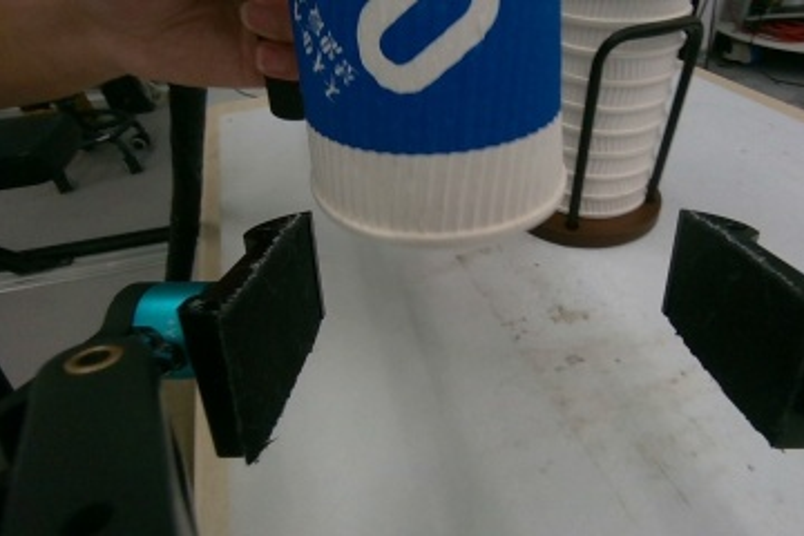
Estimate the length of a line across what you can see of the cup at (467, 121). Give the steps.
Real size ~ 5.7 cm
Opposite edges: (309, 121), (559, 121)
Size in pixels = 559 - 309 = 250 px
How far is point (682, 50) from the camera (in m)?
0.266
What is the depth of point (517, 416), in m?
0.216
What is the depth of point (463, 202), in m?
0.107
